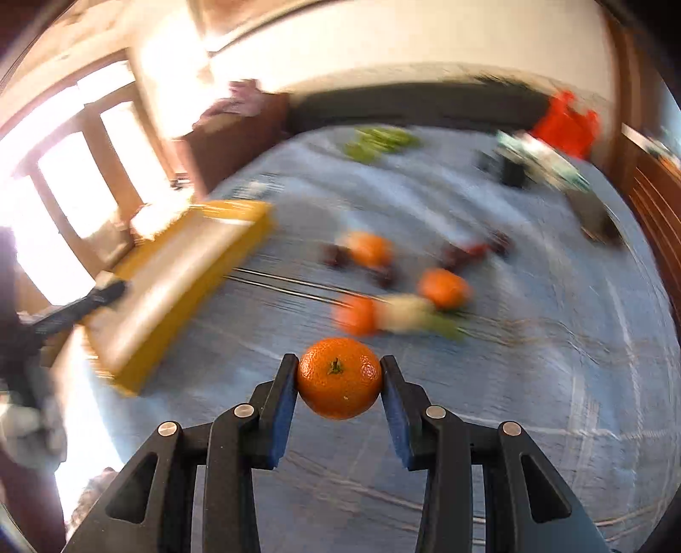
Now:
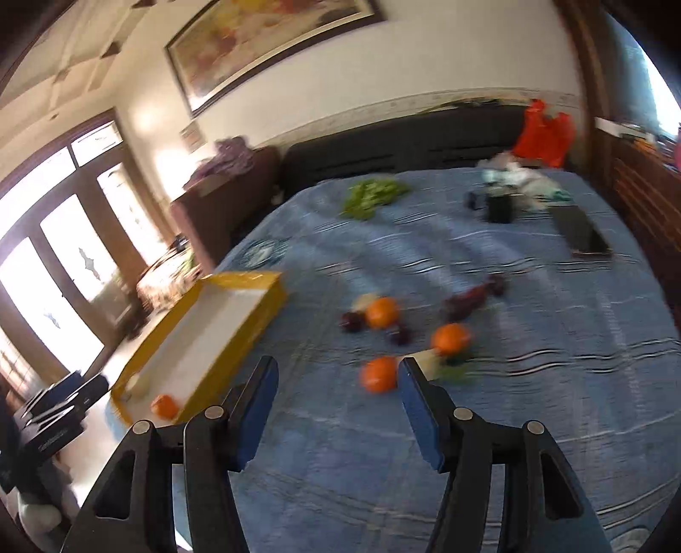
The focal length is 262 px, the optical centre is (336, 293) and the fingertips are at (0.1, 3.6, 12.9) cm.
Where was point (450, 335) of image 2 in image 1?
[443, 286]
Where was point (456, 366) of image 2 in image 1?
[446, 319]
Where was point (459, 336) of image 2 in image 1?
[452, 288]
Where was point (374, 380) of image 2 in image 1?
[353, 322]
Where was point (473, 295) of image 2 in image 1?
[473, 248]
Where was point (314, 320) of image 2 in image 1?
[299, 254]
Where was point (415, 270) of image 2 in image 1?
[413, 215]
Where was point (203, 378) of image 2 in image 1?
[174, 305]
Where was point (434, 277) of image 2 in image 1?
[433, 224]
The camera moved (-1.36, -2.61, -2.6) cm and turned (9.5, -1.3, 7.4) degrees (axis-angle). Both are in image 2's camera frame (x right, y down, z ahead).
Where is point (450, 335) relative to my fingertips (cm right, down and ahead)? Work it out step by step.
In image 1: (443, 286)
Lens distortion: too large to triangulate
Depth ≈ 22.5 cm
Right of the camera ≈ 10.6 cm
Down from the camera ≈ 3.9 cm
From the fingertips = (right, down, depth) - fingertips = (10.6, 3.9, 22.5) - (0.1, 3.6, 12.9) = (10.5, 0.3, 9.6) cm
Is that point where the fingertips would close? no
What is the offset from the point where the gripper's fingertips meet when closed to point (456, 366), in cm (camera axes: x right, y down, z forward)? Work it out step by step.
In image 1: (446, 319)
Lens distortion: too large to triangulate
Depth ≈ 21.6 cm
Right of the camera ≈ 11.0 cm
Down from the camera ≈ 6.7 cm
From the fingertips = (right, down, depth) - fingertips = (11.0, 6.7, 21.6) - (0.1, 3.6, 12.9) = (10.9, 3.1, 8.7) cm
Is that point where the fingertips would close? no
